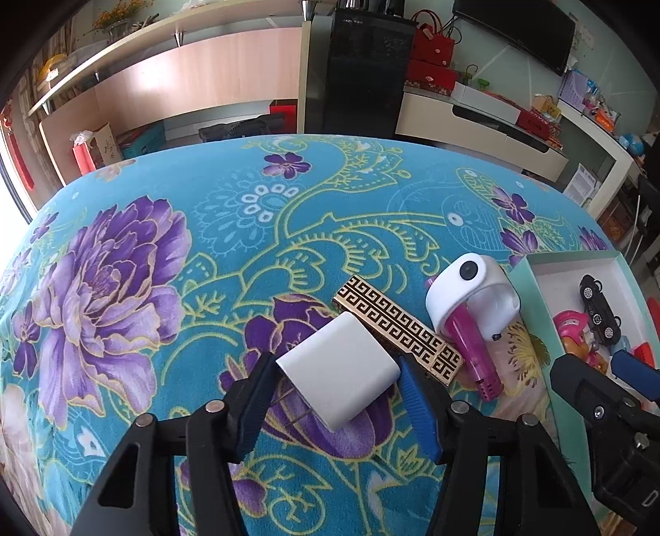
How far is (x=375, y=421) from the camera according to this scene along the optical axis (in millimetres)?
115

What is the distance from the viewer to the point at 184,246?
158mm

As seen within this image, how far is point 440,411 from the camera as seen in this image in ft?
0.244

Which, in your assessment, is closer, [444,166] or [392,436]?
[392,436]

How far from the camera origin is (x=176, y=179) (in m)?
0.200

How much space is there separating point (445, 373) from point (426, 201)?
0.492 ft

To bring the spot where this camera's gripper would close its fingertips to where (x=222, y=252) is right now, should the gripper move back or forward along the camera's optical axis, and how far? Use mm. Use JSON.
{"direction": "forward", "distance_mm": 27}

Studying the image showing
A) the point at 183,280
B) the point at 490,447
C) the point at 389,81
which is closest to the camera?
the point at 490,447

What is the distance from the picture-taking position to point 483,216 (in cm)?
20.4

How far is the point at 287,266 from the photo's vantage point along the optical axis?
0.157 m

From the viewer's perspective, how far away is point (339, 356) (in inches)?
4.30

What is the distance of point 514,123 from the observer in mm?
930

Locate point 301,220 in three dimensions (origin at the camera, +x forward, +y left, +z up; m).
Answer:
(0.177, 0.024, 0.051)

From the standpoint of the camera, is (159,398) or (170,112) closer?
(159,398)

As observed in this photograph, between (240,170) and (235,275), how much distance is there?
0.392 ft

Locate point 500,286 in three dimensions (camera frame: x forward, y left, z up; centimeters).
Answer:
(10.9, -8.4, 0.2)

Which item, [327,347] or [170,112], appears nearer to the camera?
[327,347]

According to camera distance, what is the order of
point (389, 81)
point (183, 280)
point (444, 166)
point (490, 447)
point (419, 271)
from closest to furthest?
1. point (490, 447)
2. point (183, 280)
3. point (419, 271)
4. point (444, 166)
5. point (389, 81)

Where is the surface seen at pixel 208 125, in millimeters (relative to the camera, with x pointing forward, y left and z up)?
(1150, 762, 995)

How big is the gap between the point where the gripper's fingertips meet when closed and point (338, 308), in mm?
28

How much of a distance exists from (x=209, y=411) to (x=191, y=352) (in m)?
0.064

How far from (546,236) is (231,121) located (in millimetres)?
1580

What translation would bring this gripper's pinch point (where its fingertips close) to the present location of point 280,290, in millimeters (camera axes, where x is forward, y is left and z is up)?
(18, 32, 35)

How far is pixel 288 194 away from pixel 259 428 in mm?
166

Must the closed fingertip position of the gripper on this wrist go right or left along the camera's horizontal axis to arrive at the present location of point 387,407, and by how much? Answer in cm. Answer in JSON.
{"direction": "right", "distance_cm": 2.8}

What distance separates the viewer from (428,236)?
0.598ft

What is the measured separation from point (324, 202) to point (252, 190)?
0.201ft
